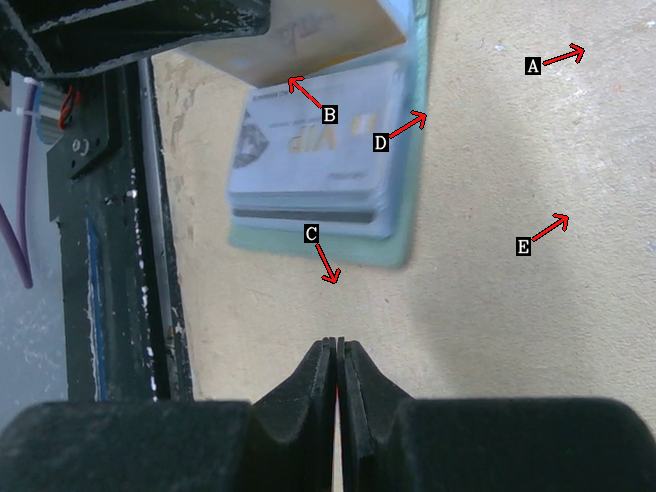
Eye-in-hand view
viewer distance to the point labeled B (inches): 8.8
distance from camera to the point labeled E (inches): 5.7
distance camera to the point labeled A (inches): 5.8
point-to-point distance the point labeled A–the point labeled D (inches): 2.3
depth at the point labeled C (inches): 8.0
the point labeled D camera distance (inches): 7.1
